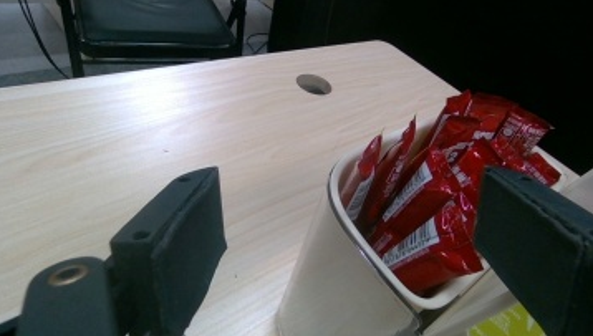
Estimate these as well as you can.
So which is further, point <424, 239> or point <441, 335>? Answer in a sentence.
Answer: It would be point <424, 239>.
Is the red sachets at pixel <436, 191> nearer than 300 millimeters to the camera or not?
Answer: yes
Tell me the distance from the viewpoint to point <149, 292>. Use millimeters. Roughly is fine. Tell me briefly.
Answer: About 66 millimeters.
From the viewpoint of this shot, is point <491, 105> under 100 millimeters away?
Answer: no
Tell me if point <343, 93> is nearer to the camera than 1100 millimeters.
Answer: yes
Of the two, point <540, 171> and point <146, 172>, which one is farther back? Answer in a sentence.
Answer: Point <146, 172> lies farther out.
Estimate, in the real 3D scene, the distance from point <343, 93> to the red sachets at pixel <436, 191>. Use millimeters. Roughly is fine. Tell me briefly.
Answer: Roughly 347 millimeters.
